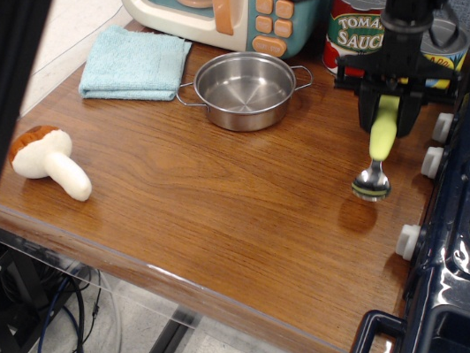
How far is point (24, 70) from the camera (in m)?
0.167
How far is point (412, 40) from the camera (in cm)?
41.9
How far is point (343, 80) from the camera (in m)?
0.471
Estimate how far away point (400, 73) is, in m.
0.441
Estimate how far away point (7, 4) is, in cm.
15.4
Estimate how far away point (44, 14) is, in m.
0.164
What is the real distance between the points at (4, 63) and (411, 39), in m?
0.339
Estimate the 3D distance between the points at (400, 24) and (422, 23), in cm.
1.7
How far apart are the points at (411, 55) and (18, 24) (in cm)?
34.2
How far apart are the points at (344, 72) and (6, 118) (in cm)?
35.2
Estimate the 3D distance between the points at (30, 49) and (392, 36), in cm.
32.6
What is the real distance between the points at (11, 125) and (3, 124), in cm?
0.3
